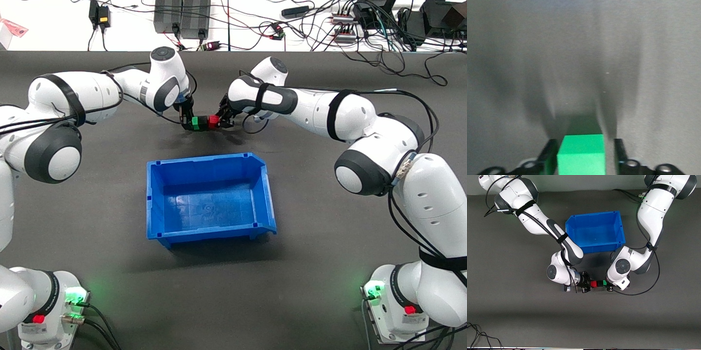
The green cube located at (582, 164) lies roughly 30 millimeters from the fingertips.
